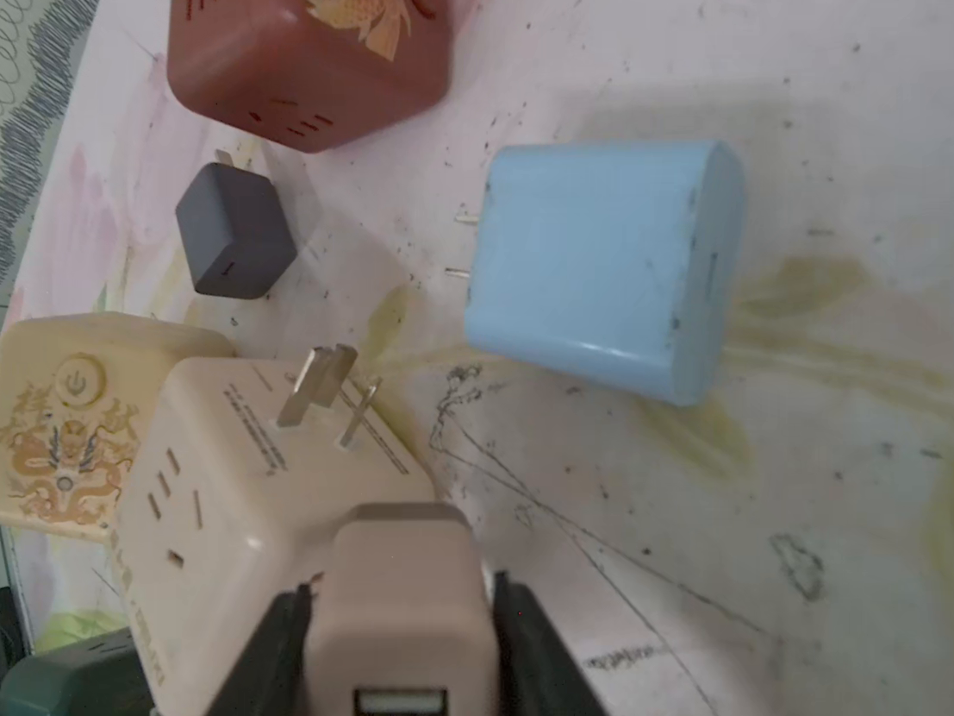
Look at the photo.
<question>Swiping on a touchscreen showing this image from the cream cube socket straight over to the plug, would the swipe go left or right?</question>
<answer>right</answer>
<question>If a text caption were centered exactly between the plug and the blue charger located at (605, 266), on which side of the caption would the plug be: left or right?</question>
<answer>left</answer>
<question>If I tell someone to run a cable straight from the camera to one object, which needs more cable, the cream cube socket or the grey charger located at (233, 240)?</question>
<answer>the grey charger</answer>
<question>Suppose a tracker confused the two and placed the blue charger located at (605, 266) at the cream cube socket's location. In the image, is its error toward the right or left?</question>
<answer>left</answer>
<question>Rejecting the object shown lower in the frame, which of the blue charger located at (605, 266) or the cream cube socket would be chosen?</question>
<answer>the blue charger</answer>
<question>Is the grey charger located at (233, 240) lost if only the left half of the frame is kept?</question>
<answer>no</answer>
